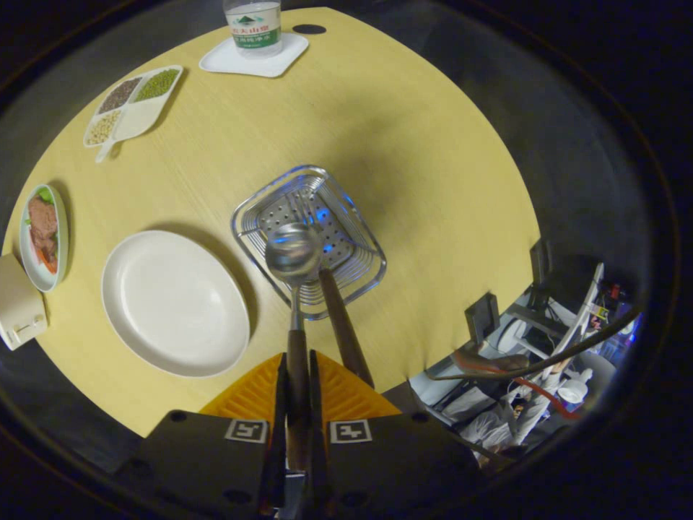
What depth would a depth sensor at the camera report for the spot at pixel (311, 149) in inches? 9.1
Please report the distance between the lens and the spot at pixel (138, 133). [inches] 6.5
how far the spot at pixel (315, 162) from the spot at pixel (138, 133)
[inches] 9.6
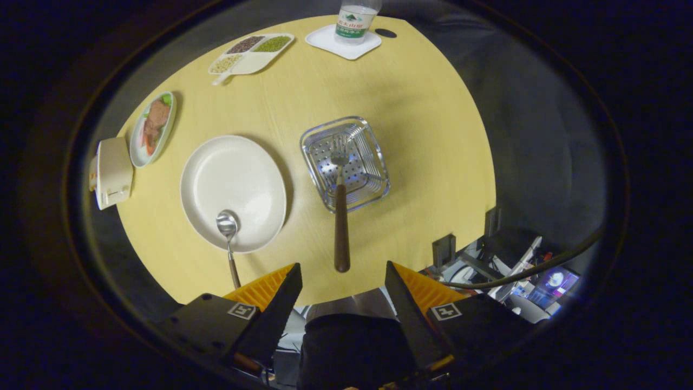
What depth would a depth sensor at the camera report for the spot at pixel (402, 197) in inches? 11.8
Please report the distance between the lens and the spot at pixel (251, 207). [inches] 10.2
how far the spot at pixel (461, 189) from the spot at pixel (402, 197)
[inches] 5.6
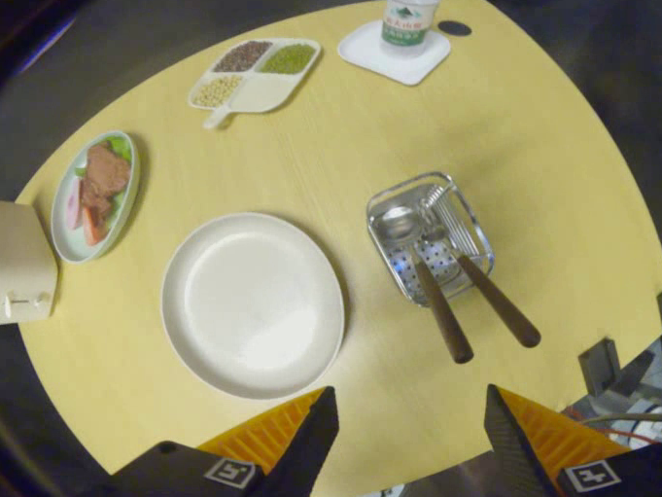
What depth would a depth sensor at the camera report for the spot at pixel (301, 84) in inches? 14.9
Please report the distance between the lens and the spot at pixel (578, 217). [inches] 11.9
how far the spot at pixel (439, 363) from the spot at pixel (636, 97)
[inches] 37.2
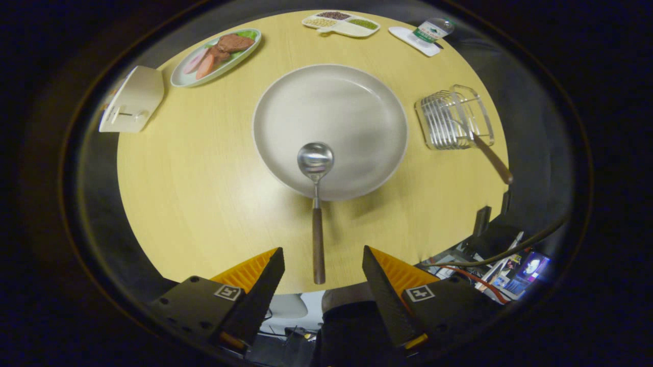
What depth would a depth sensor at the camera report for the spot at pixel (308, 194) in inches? 8.0
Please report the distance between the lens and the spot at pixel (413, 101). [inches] 8.9
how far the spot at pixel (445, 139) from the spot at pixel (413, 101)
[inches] 4.1
